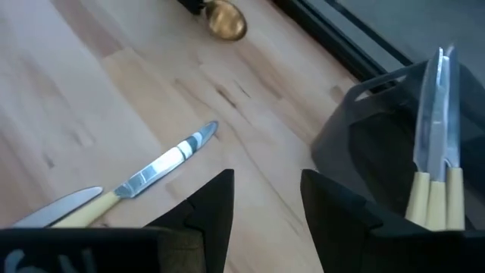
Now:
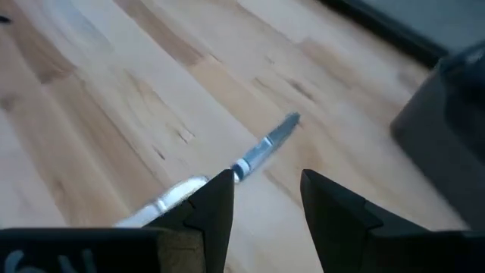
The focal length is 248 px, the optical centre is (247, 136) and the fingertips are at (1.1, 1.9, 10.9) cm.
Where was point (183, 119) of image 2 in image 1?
[85, 121]
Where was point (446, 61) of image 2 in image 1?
[356, 88]
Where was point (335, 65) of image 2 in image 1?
[268, 72]
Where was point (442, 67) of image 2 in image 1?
[350, 95]
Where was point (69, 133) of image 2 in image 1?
out of view
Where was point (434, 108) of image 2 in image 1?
[341, 137]
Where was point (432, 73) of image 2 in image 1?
[342, 99]
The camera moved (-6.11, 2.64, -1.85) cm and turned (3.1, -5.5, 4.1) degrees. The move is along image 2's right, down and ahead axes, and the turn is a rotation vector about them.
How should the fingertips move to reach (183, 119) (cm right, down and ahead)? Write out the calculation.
Same point in image 1: (85, 121)
Lens distortion: small
With the camera's turn undone = (85, 121) rotated by (-3.1, 5.5, -4.1) degrees = (117, 145)
Shift in x = 117 - 183 = -66 px
Pixels from centre = 117 - 247 = -130 px
Depth = (focal length * move right - pixels from centre * move ahead) / shift = (248 * (-6.11) - (-130) * (-1.85)) / (-66) = (-1515.28 - 240.5) / (-66) = -1755.78 / (-66) = 26.6 cm
Right of the camera = (x - centre x) * depth / focal length = (183 - 247) * 26.6 / 248 = -6.9 cm
Down from the camera = (y - centre y) * depth / focal length = (119 - 136) * 26.6 / 248 = -1.8 cm
From the fingertips = (right, down, depth) - fingertips = (-6.9, -1.8, 26.6) - (1.1, 1.9, 10.9) = (-8.0, -3.7, 15.7) cm
Would the fingertips close on that exact spot? no
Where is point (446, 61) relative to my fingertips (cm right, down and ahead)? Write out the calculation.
Same point in image 1: (356, 88)
Lens distortion: small
With the camera's turn undone = (356, 88) rotated by (-3.1, 5.5, -4.1) degrees = (381, 91)
Shift in x = 381 - 446 = -65 px
Pixels from centre = 381 - 247 = 134 px
Depth = (focal length * move right - pixels from centre * move ahead) / shift = (248 * (-6.11) - 134 * (-1.85)) / (-65) = (-1515.28 - (-247.9)) / (-65) = -1267.38 / (-65) = 19.5 cm
Right of the camera ~ 15.9 cm
Down from the camera ~ -6.1 cm
From the fingertips = (right, down, depth) - fingertips = (15.9, -6.1, 19.5) - (1.1, 1.9, 10.9) = (14.8, -8.0, 8.6) cm
Would the fingertips close on that exact spot? no
